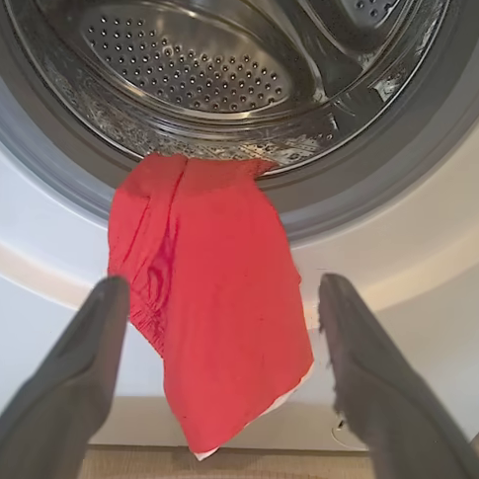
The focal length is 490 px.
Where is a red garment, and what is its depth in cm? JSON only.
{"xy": [199, 244], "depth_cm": 34.3}
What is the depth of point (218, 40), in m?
0.626
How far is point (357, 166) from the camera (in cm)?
34.4
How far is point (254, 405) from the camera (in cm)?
36.4
